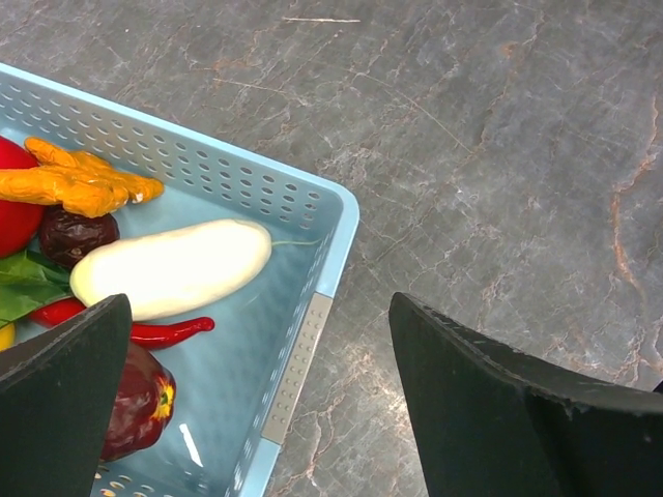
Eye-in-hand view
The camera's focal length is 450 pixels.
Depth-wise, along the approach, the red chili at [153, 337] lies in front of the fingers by 60 millimetres.
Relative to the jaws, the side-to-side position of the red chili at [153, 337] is 70 millimetres to the left.
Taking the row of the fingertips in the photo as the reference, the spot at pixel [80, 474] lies below it.
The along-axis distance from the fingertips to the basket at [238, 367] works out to 52 millimetres.
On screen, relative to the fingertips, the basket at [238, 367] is lower.
